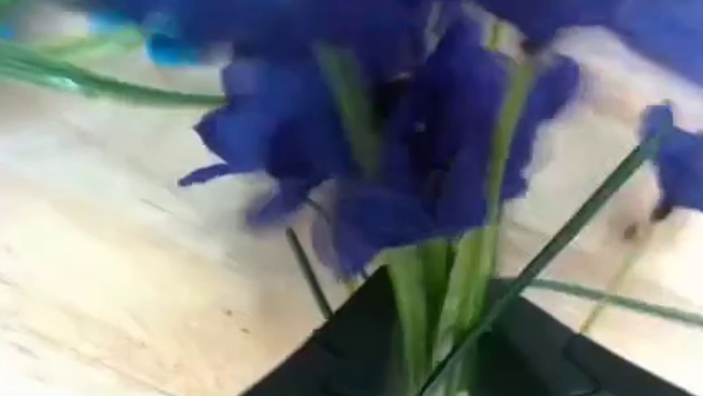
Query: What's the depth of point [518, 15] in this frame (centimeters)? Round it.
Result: Estimated at 10 centimeters.
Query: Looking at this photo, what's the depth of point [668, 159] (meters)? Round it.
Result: Estimated at 0.12 meters.
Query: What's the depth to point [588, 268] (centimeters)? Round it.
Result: Its depth is about 13 centimeters.
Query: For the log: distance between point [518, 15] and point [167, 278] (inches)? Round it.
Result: ~4 inches
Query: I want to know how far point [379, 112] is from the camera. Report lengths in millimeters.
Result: That's 101 millimeters.
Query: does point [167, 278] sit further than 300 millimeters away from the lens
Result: no
